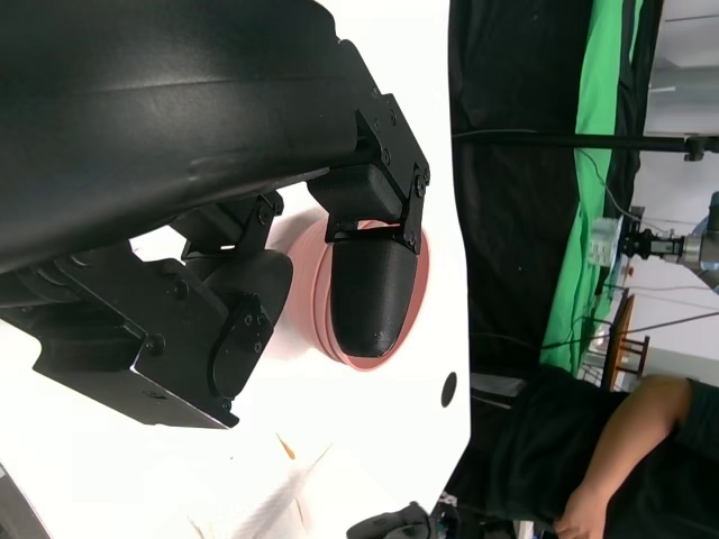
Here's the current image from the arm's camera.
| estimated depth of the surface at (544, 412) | 0.962 meters |
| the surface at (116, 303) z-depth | 0.072 meters |
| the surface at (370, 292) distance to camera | 0.132 meters |
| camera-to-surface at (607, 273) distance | 1.288 meters |
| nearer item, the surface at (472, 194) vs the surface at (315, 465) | The surface at (315, 465) |
